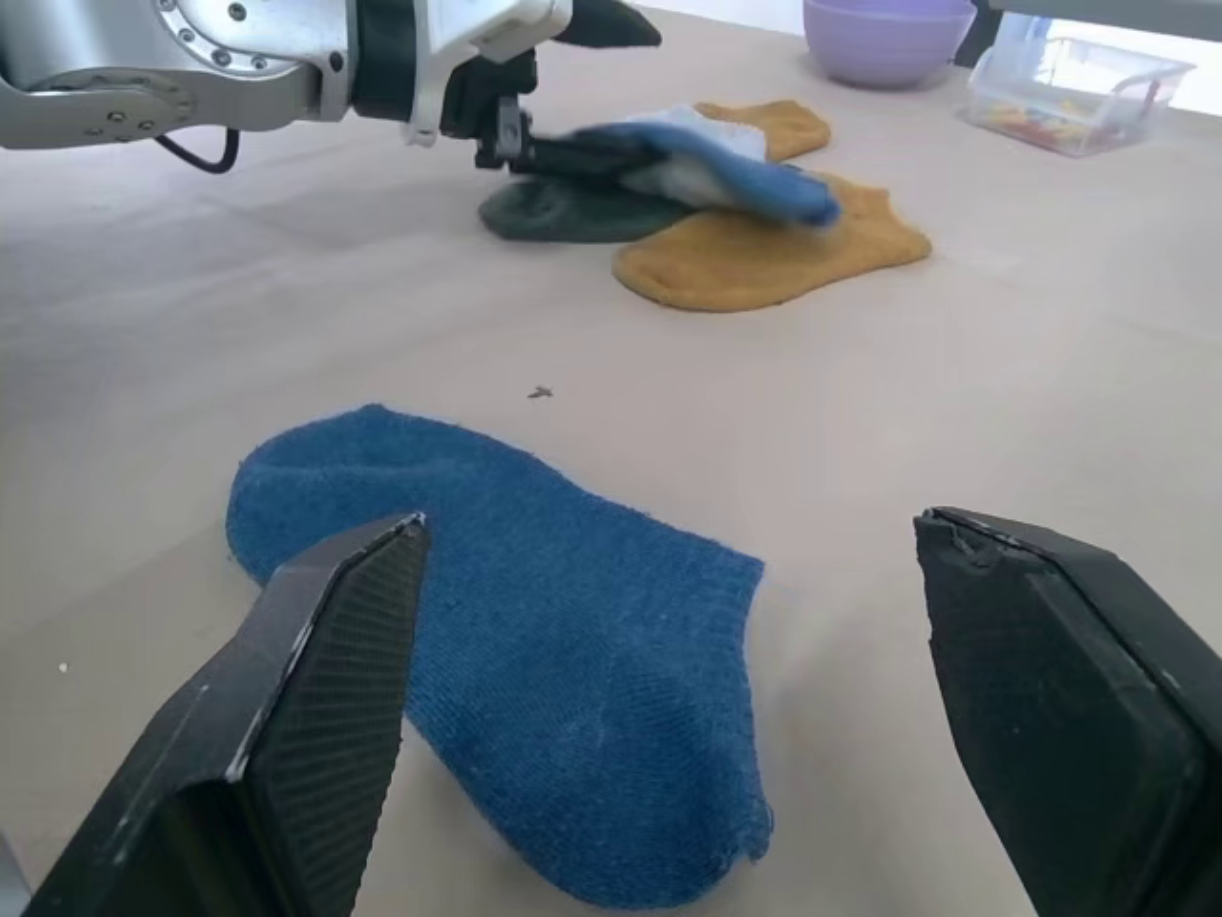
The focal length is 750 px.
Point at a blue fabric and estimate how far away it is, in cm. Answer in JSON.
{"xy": [579, 688], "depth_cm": 16.4}
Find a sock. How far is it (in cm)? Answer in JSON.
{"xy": [718, 262], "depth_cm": 31.9}
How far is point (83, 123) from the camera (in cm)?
25.4
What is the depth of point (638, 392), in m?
0.259
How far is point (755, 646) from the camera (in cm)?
17.9
